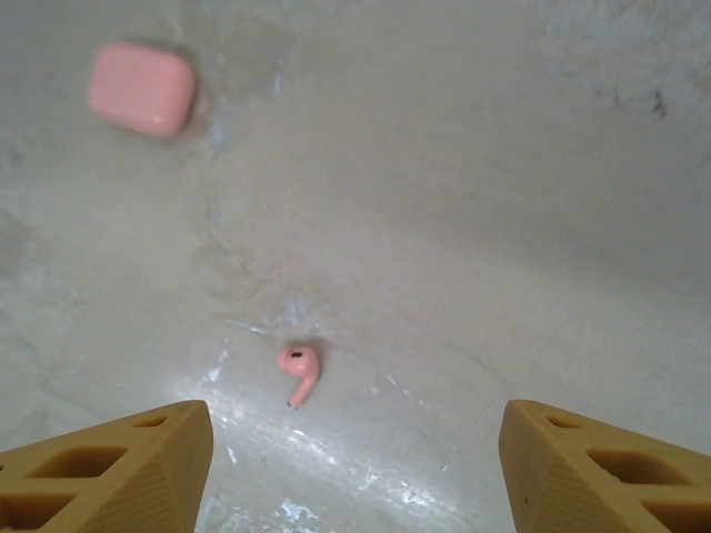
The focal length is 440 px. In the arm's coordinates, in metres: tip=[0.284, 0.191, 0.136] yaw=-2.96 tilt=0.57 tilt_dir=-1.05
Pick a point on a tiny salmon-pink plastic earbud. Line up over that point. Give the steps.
Tiny salmon-pink plastic earbud: at (297, 361)
Where the gripper would land: (409, 349)
Offset right in the picture ~ -0.054 m
Offset up in the picture ~ -0.005 m
Picture right, in the arm's axes = (cos(yaw), sin(yaw)) = (cos(-2.96), sin(-2.96)) = (-0.984, -0.181)
Picture up, in the arm's axes = (-sin(yaw), cos(yaw)) = (0.181, -0.984)
Move = offset right * picture right + offset up * picture up = -0.054 * (-0.984, -0.181) + (-0.005) * (0.181, -0.984) = (0.052, 0.015) m
New position = tip + move = (0.284, 0.191) + (0.052, 0.015) = (0.336, 0.206) m
Distance to move = sqrt(0.052**2 + 0.015**2) = 0.054 m
Lined up before moving (within 0.02 m)? 0.054 >= 0.02, so no
